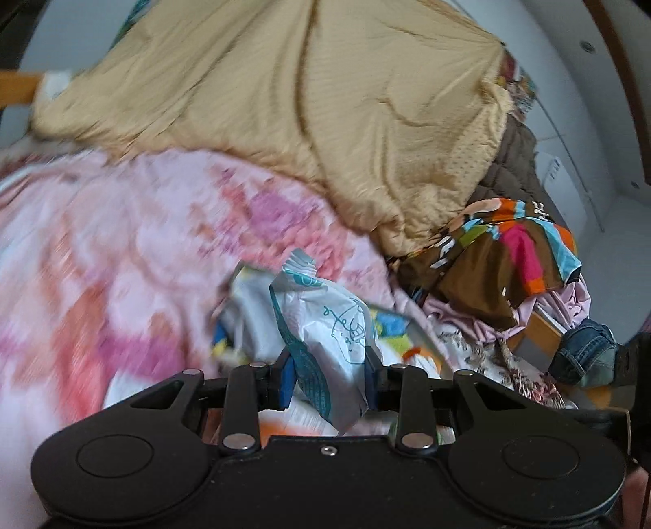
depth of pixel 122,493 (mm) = 36
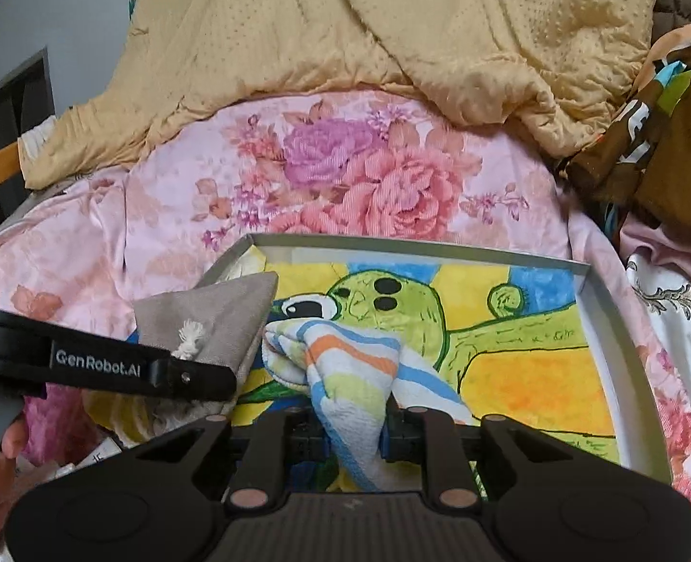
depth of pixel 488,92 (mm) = 381
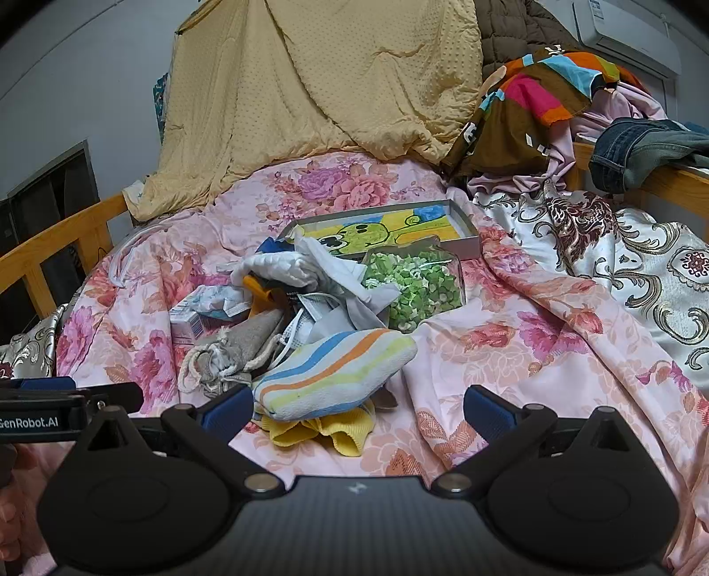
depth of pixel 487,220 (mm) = 572
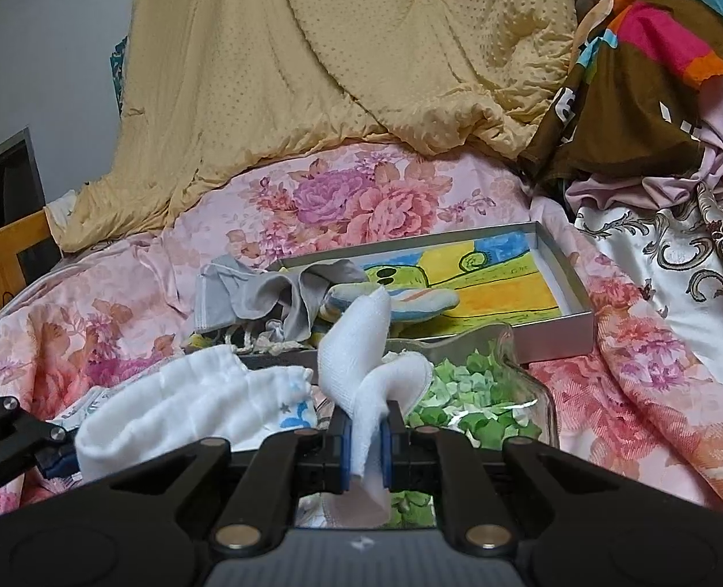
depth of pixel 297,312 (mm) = 350
